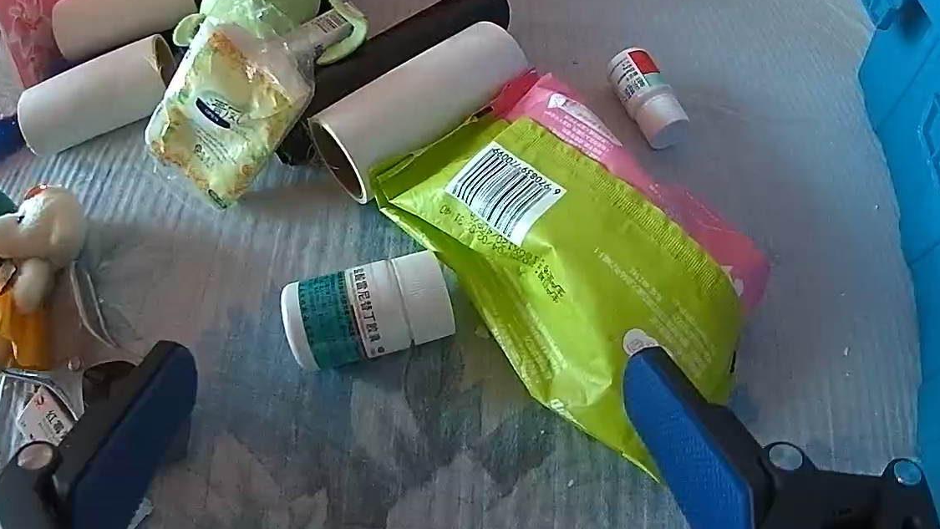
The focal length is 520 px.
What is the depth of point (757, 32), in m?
0.298
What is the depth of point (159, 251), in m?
0.235
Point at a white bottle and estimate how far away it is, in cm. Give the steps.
Pixel: (369, 312)
Edge pixels: (285, 333), (450, 291)
Size in the image = sqrt((450 - 285)^2 + (333 - 291)^2) = 170 px
Physical size ≈ 6.0 cm
Distance from the camera = focal length * physical size / size in the image = 520 * 6.0 / 170 = 18.4 cm
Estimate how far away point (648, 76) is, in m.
0.239
